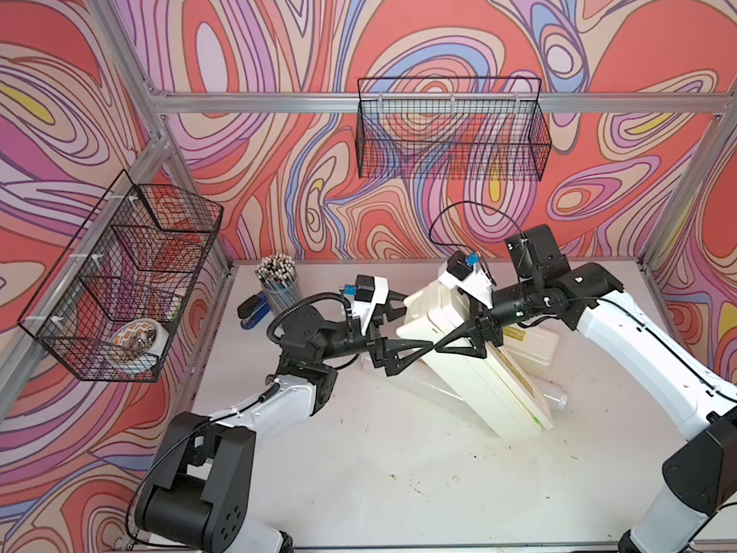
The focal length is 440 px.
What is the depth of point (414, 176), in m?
1.077
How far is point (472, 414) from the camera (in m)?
0.782
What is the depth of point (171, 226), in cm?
101.2
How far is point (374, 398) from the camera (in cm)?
96.8
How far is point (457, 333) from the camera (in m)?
0.657
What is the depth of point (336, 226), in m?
1.176
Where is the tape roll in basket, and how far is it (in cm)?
(146, 336), 74.3 cm
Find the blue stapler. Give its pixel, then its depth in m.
(250, 309), 1.066 m
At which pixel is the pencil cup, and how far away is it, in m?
(276, 274), 0.950 m
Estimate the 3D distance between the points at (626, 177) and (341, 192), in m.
0.696
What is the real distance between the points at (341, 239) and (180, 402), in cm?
55.7
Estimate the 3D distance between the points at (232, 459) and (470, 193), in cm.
85.1
